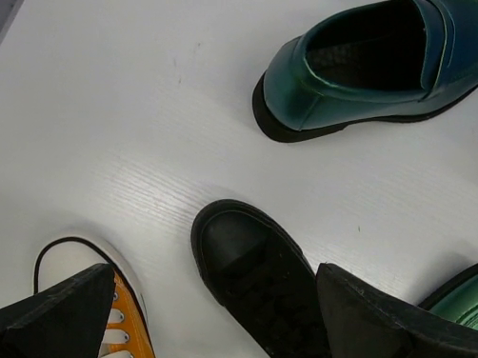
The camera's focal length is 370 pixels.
In image pixel coordinates, with x growing rightward, does the dark green leather-look loafer near (396, 60) have a smaller x value than the black shoe near (257, 272)?
no
Which way could the black shoe near (257, 272) slide in the image and risk hitting the dark green leather-look loafer near (396, 60), left or right?
right
